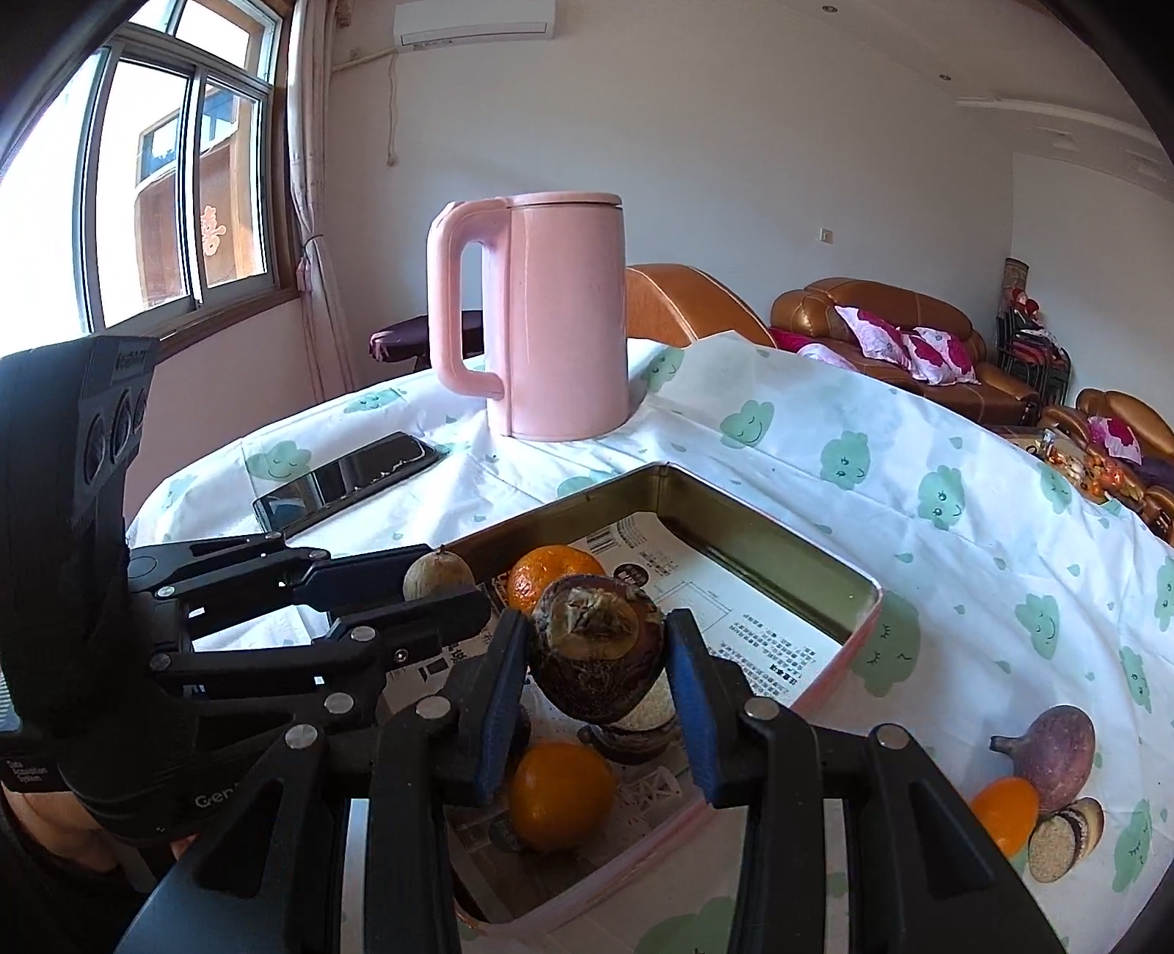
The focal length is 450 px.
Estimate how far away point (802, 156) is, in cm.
188.3
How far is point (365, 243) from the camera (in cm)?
175.4
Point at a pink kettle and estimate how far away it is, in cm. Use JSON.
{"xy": [552, 379], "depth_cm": 36.5}
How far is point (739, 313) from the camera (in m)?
1.19
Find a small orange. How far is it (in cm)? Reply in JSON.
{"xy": [564, 787], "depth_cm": 11.7}
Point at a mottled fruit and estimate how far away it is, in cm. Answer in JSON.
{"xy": [596, 637], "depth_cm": 10.5}
